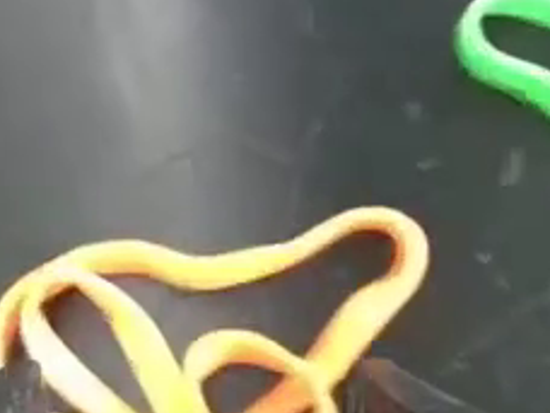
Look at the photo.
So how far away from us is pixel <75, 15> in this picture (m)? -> 0.153 metres.
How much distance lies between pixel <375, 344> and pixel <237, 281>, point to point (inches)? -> 1.0 inches.
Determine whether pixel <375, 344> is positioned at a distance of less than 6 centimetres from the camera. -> No.
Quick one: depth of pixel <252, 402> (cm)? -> 12.6 centimetres.
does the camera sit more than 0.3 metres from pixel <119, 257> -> No.
